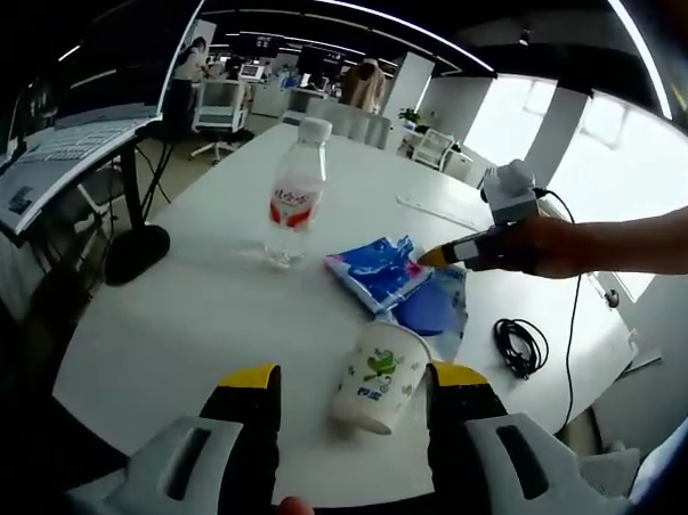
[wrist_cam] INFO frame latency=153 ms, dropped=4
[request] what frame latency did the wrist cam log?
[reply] 153 ms
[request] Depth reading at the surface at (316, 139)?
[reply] About 20.5cm
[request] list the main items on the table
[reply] bottle, paper cup, blue packaging, coiled cable
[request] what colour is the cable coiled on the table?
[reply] black
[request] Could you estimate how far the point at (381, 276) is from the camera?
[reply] About 30.1cm
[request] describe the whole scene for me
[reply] A gripper's two jaws with yellow tips point at a white table in an office, with a tipped cup right in front of them. A second hand-held device is reaching in from the right towards some crumpled packaging, and a clear bottle stands further back. Desks, chairs and people are visible in the background.
